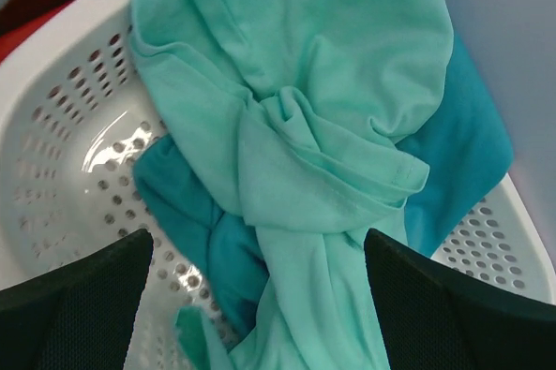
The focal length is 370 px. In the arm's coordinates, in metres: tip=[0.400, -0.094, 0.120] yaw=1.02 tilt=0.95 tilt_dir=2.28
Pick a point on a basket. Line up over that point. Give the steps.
Basket: at (63, 121)
Spot straight below the gripper: (203, 222)
Gap right in the picture ≈ -0.075 m
Gap up in the picture ≈ 0.052 m
Picture right, in the arm's axes = (cos(yaw), sin(yaw)) = (cos(1.02), sin(1.02)) = (0.523, 0.852)
Picture up, in the arm's axes = (-sin(yaw), cos(yaw)) = (-0.852, 0.523)
Move = gap right × picture right + gap up × picture up = -0.075 × (0.523, 0.852) + 0.052 × (-0.852, 0.523) = (-0.084, -0.037) m
Goal = tip + move = (0.400, -0.094) + (-0.084, -0.037) = (0.316, -0.131) m
Distance to move = √((-0.084)² + (-0.037)²) = 0.092 m
Lined up before the move (within 0.02 m)? 0.092 ≥ 0.02, so no
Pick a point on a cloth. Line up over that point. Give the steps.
Cloth: at (273, 87)
Spot straight below the gripper: (203, 222)
Gap right in the picture ≈ 0.036 m
Gap up in the picture ≈ 0.082 m
Picture right, in the arm's axes = (cos(yaw), sin(yaw)) = (cos(1.02), sin(1.02)) = (0.523, 0.852)
Picture up, in the arm's axes = (-sin(yaw), cos(yaw)) = (-0.852, 0.523)
Move = gap right × picture right + gap up × picture up = 0.036 × (0.523, 0.852) + 0.082 × (-0.852, 0.523) = (-0.051, 0.074) m
Goal = tip + move = (0.400, -0.094) + (-0.051, 0.074) = (0.349, -0.020) m
Distance to move = √((-0.051)² + 0.074²) = 0.090 m
Lined up before the move (within 0.02 m)? 0.090 ≥ 0.02, so no
